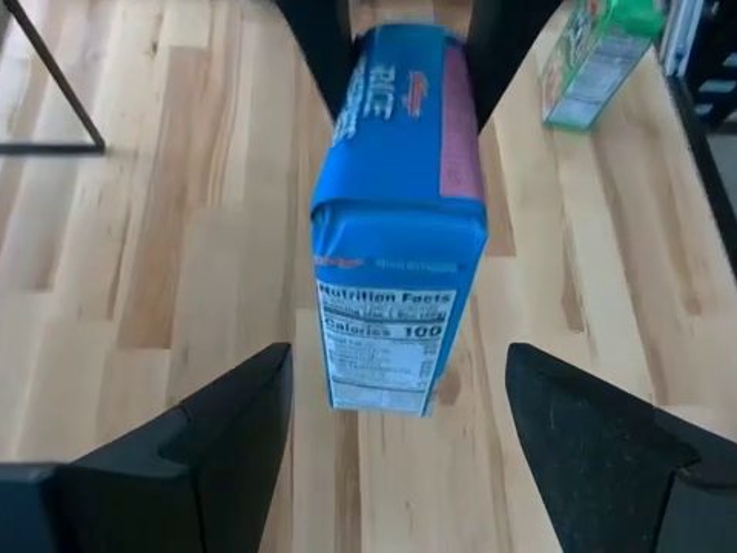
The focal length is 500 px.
By my estimate, pixel [568, 280] is 40.3 cm from the camera.
The scene depth at pixel [442, 218] is 10.8 cm.
Pixel [206, 495] and pixel [568, 280] sit about 38.7 cm from each other.
